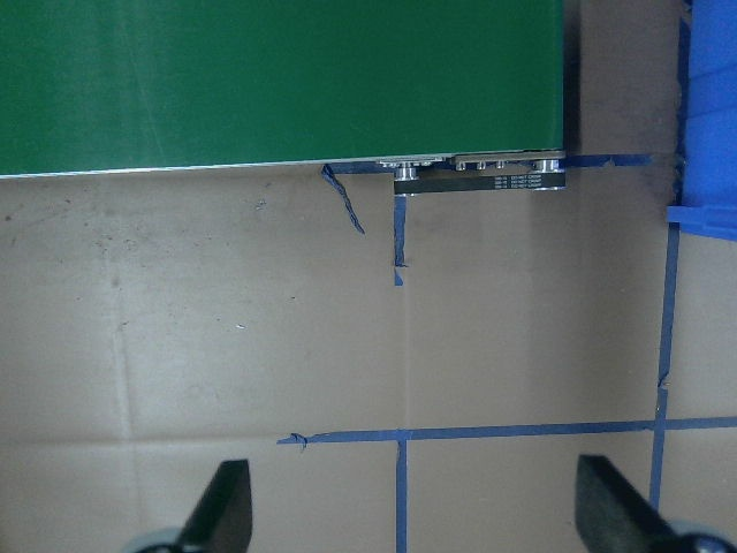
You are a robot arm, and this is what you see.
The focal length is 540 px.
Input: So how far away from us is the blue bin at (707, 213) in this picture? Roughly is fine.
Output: 41 centimetres.
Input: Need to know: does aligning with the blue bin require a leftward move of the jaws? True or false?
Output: False.
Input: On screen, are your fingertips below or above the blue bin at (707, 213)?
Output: Below.
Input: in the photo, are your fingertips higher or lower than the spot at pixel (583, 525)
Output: Higher.
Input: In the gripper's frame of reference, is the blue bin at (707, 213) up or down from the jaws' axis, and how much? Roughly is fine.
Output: Up 8 centimetres.
